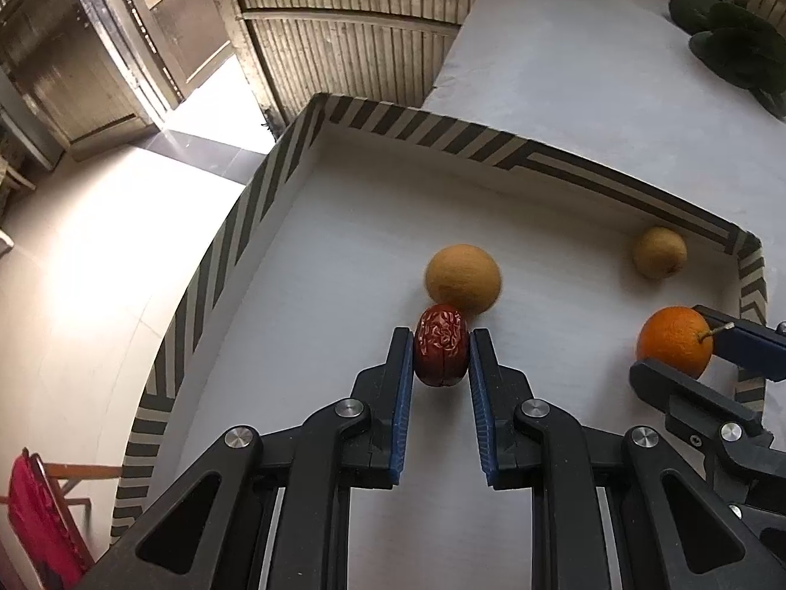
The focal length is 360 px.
width of the wrinkled red date: 1.8 cm
the wrinkled red date len: 2.7 cm
the round tan fruit camera distance: 12.5 cm
